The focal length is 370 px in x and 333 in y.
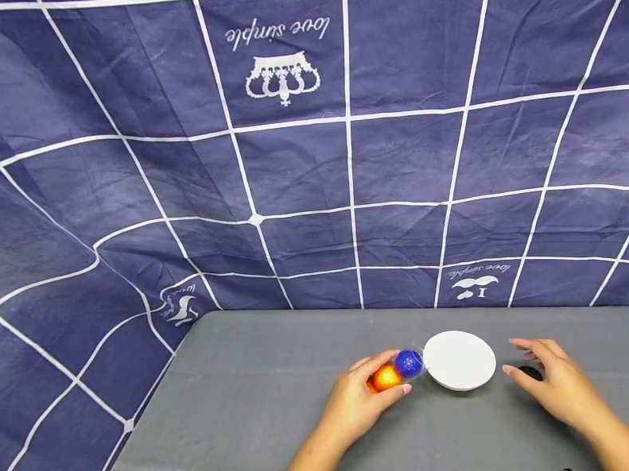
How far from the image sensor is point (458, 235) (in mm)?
585

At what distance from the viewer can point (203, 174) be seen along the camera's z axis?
53.0 centimetres

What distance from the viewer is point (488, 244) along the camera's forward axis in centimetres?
60.3

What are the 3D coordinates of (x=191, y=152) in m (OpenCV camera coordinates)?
(-0.157, -0.119, 0.506)

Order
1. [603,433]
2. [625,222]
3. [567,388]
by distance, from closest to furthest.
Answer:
1. [603,433]
2. [567,388]
3. [625,222]

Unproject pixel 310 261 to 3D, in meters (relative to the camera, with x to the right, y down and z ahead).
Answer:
(-0.005, 0.054, 0.666)

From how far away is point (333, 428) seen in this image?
435mm

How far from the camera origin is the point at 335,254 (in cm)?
65.5

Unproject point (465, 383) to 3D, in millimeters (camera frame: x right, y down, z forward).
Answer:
(230, 252, 524)

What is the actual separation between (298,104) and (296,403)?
50.0cm

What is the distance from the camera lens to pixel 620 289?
1.970 feet

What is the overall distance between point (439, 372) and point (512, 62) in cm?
48.7

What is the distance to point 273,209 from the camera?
0.58 m

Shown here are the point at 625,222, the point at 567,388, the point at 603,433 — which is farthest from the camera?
the point at 625,222

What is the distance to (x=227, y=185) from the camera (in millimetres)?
542

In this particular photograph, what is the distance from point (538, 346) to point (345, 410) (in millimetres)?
283

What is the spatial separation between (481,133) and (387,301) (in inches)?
16.07

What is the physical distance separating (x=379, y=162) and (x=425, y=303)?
36.2 centimetres

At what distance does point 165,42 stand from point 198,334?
575 millimetres

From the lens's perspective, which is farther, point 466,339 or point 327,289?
point 327,289

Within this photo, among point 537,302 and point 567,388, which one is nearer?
point 567,388

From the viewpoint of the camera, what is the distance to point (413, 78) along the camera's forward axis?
0.44 m
